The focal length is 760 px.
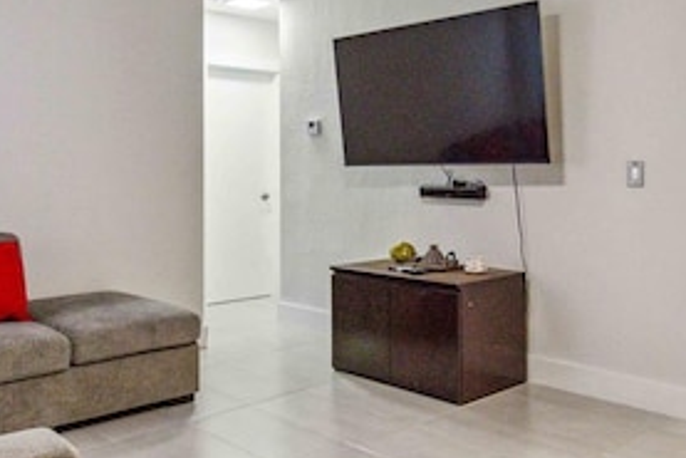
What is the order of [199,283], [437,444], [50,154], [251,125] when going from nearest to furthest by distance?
[437,444] → [50,154] → [199,283] → [251,125]

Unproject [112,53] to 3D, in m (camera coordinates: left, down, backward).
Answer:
(1.41, -1.08, -4.49)

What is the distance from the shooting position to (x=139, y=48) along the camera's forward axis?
4.61 m

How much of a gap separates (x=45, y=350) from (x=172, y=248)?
1633 mm

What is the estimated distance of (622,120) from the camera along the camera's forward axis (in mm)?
3971

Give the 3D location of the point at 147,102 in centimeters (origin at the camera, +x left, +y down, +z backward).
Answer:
(124, -80, -466)

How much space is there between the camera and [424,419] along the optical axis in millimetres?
3690

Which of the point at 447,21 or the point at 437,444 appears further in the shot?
the point at 447,21

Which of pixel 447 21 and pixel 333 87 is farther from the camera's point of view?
pixel 333 87

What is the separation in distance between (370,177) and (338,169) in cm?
33

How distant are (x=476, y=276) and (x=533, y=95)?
1.01m

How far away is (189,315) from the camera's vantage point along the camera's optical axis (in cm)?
386

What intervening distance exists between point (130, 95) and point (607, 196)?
2829 millimetres

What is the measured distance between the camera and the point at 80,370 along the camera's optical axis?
3441mm

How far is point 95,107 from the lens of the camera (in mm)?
4421

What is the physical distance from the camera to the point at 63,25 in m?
4.25

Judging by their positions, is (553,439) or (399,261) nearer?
(553,439)

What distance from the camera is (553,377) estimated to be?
14.1ft

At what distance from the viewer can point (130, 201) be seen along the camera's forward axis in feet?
15.2

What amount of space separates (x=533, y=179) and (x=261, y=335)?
2269 millimetres

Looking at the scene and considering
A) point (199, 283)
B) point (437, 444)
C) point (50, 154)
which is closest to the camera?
point (437, 444)

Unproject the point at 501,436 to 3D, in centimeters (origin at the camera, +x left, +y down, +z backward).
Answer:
(-70, 93, -347)

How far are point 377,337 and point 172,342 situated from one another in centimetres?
119
